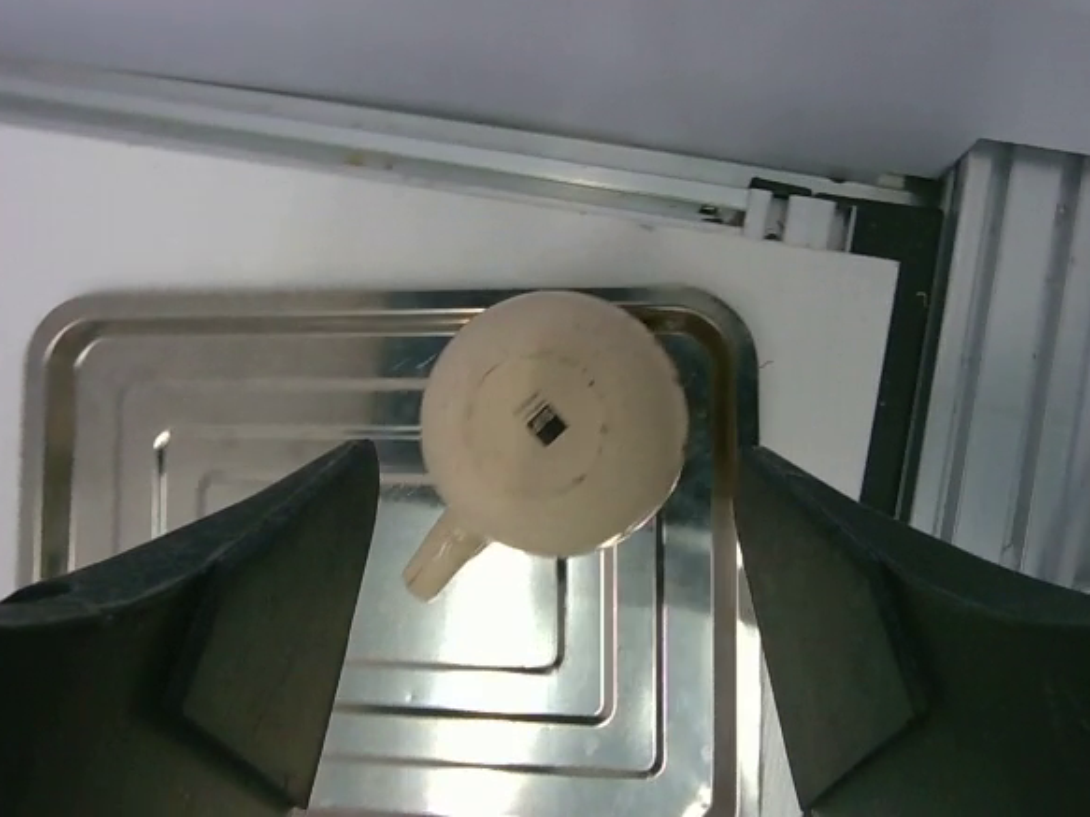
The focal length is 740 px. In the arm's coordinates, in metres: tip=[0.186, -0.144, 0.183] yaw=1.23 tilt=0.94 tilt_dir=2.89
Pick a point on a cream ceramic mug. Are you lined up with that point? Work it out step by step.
Cream ceramic mug: pixel (554, 415)
Spot straight below the gripper: (590, 441)
Error right in the picture ≈ -0.012 m
Error up in the picture ≈ 0.009 m
Picture right, in the arm's axes = (cos(yaw), sin(yaw)) = (cos(1.23), sin(1.23)) = (0.334, 0.942)
Picture up, in the arm's axes = (-sin(yaw), cos(yaw)) = (-0.942, 0.334)
Move = error right × picture right + error up × picture up = -0.012 × (0.334, 0.942) + 0.009 × (-0.942, 0.334) = (-0.012, -0.008) m
New position = tip + move = (0.186, -0.144) + (-0.012, -0.008) = (0.174, -0.152) m
Length of the move = √((-0.012)² + (-0.008)²) = 0.014 m
Lined up (within 0.02 m)? 0.014 < 0.02, so yes
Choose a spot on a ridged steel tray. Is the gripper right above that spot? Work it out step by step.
Ridged steel tray: pixel (217, 387)
Spot straight below the gripper: (590, 441)
Error right in the picture ≈ -0.184 m
Error up in the picture ≈ 0.020 m
Picture right, in the arm's axes = (cos(yaw), sin(yaw)) = (cos(1.23), sin(1.23)) = (0.334, 0.942)
Picture up, in the arm's axes = (-sin(yaw), cos(yaw)) = (-0.942, 0.334)
Move = error right × picture right + error up × picture up = -0.184 × (0.334, 0.942) + 0.020 × (-0.942, 0.334) = (-0.080, -0.167) m
New position = tip + move = (0.186, -0.144) + (-0.080, -0.167) = (0.106, -0.311) m
Length of the move = √((-0.080)² + (-0.167)²) = 0.185 m
Lined up (within 0.02 m)? 0.185 ≥ 0.02, so no
